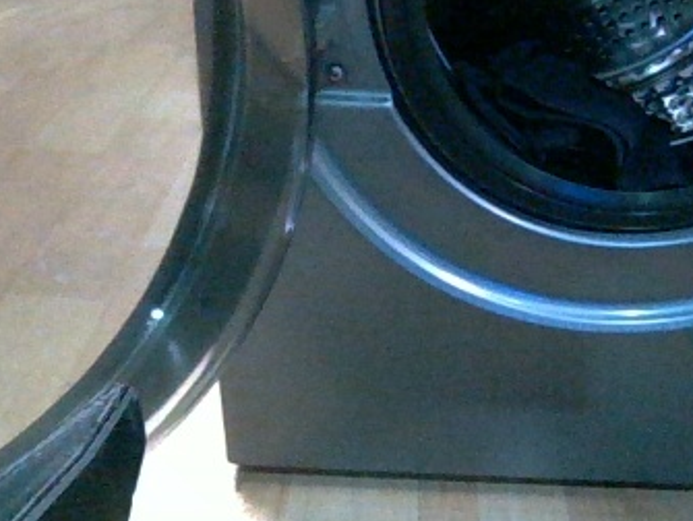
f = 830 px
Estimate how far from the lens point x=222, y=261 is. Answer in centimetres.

55.3 cm

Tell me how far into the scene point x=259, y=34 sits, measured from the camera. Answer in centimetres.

46.6 cm

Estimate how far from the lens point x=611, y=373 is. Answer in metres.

0.692 m

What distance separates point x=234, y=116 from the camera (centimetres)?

49.1 cm

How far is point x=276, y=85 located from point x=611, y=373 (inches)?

15.3 in

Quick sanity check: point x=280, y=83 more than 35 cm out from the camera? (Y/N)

Y

